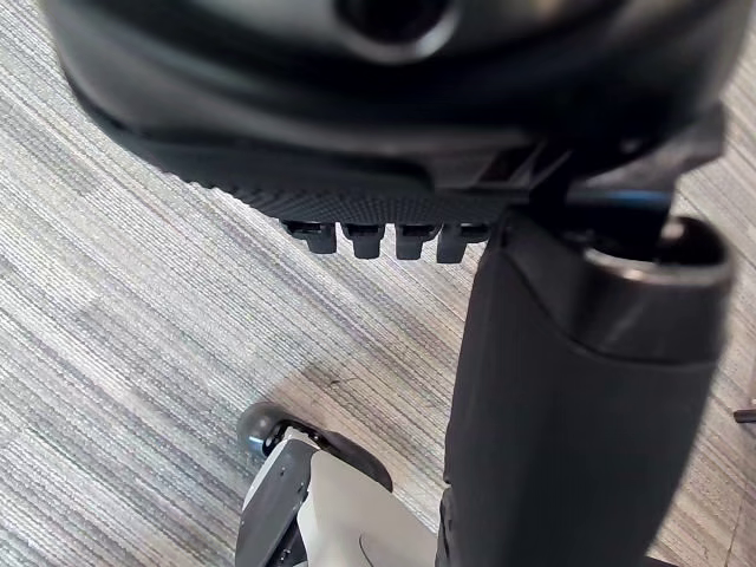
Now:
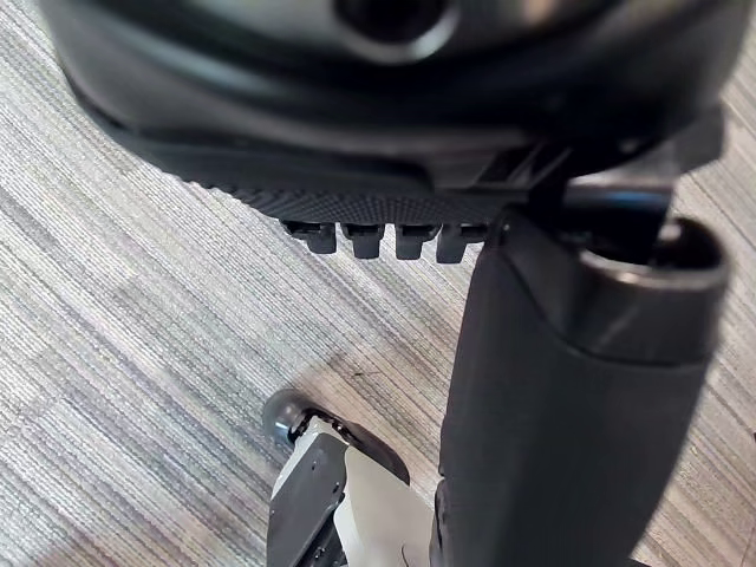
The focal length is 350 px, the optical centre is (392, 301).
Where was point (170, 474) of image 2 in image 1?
[144, 498]
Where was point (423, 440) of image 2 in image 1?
[404, 443]
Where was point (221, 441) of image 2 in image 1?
[195, 460]
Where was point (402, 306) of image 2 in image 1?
[375, 310]
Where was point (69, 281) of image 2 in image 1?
[29, 307]
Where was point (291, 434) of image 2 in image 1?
[266, 447]
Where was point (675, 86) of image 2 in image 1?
on the gripper
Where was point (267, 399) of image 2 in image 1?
[241, 414]
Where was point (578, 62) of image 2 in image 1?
on the gripper
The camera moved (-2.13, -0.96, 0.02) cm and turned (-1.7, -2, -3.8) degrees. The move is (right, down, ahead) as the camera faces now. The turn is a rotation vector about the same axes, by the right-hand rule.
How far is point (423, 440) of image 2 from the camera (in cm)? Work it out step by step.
In image 1: (404, 443)
Lens distortion: small
Corrected for the turn = (404, 443) rotated by (1.7, 2, 3.8) degrees = (407, 432)
Parallax in x = 407 - 423 = -16 px
Pixels from centre = 407 - 392 = 15 px
Depth = (focal length * move right - pixels from centre * move ahead) / parallax = (350 * (-2.13) - 15 * 0.02) / (-16) = (-745.5 - 0.3) / (-16) = -745.8 / (-16) = 46.6 cm
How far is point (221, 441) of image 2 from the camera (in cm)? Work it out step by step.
In image 1: (195, 460)
Lens distortion: small
Corrected for the turn = (195, 460) rotated by (1.7, 2, 3.8) degrees = (204, 432)
Parallax in x = 204 - 221 = -17 px
Pixels from centre = 204 - 392 = -188 px
Depth = (focal length * move right - pixels from centre * move ahead) / parallax = (350 * (-2.13) - (-188) * 0.02) / (-17) = (-745.5 - (-3.76)) / (-17) = -741.74 / (-17) = 43.6 cm
